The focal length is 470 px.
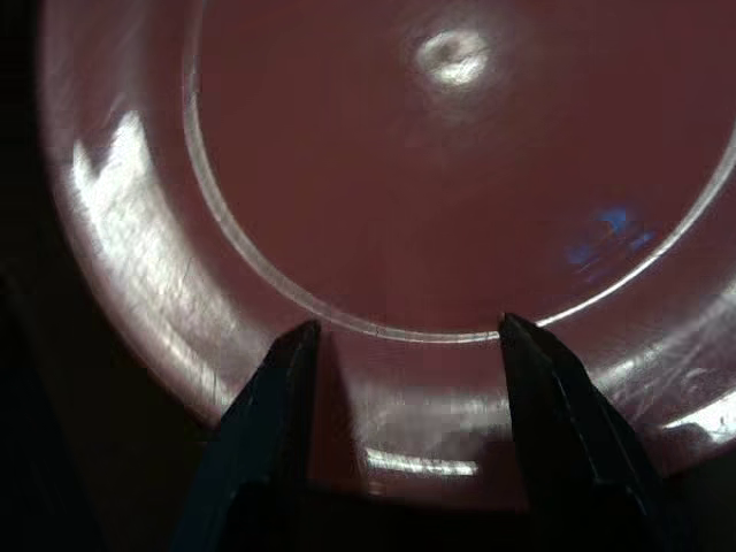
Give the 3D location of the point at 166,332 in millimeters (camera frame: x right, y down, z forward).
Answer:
(-51, 14, 117)

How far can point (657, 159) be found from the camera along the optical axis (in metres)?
0.116

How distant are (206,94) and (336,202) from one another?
0.154 ft

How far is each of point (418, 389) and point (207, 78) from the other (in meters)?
0.100

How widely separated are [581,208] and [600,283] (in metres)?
0.019

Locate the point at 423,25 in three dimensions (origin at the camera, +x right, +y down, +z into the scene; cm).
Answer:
(1.3, -6.6, 12.3)

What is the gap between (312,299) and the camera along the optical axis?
0.124m

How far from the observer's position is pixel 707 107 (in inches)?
4.46

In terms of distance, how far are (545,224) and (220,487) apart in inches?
3.71

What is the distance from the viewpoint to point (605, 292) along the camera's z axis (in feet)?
0.388

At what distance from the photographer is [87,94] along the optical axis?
0.128 meters

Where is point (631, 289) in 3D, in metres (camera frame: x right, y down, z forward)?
(0.063, 0.003, 0.116)

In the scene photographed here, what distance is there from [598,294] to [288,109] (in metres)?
0.094

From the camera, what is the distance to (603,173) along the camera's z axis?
4.66 inches

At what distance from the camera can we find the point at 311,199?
12.8 cm

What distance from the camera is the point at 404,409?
112 mm

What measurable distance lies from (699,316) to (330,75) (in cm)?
10.7

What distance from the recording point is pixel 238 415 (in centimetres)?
7.6
